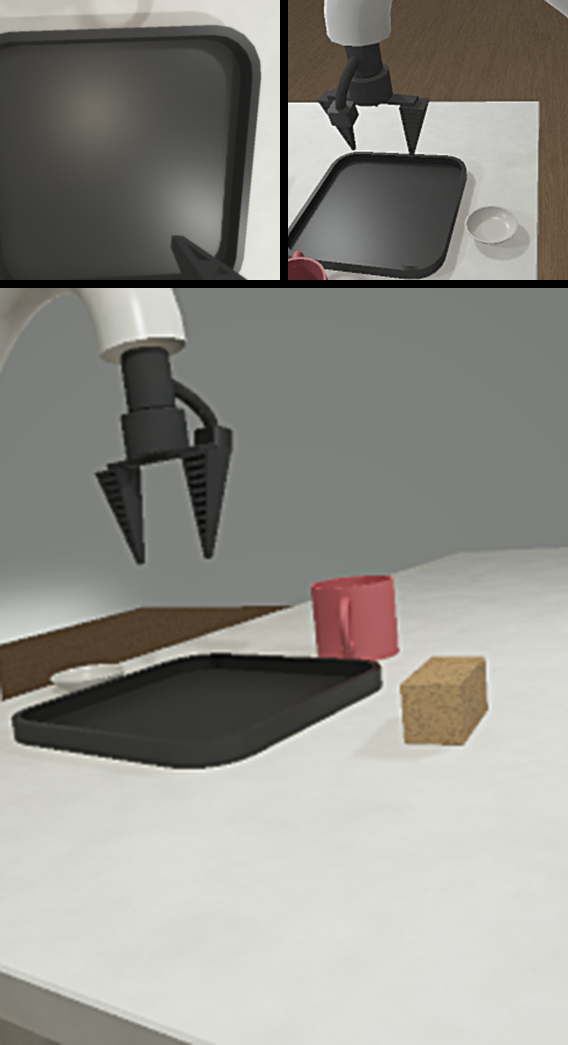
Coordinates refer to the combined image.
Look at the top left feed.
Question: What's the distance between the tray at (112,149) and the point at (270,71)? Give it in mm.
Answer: 171 mm.

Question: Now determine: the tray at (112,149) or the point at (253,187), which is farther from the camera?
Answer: The point at (253,187).

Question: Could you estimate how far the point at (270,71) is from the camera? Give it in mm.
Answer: 253 mm.

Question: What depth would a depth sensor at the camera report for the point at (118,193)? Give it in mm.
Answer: 241 mm.

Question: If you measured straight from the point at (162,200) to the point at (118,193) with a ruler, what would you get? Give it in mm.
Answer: 48 mm.

